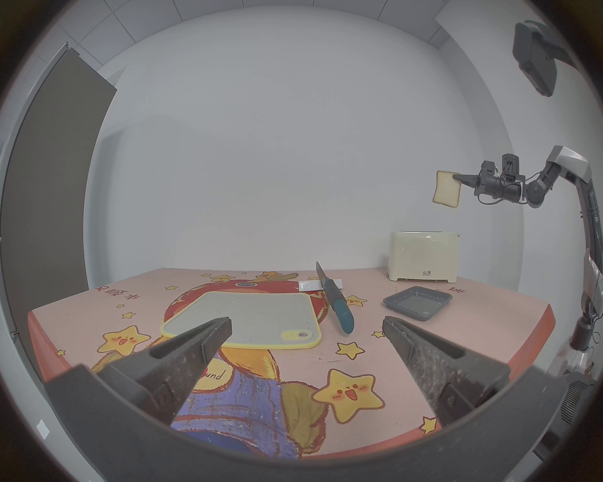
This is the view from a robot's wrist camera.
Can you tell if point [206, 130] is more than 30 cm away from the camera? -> Yes.
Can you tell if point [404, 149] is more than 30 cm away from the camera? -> Yes.
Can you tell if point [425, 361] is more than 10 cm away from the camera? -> No.
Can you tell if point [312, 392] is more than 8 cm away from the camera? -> Yes.
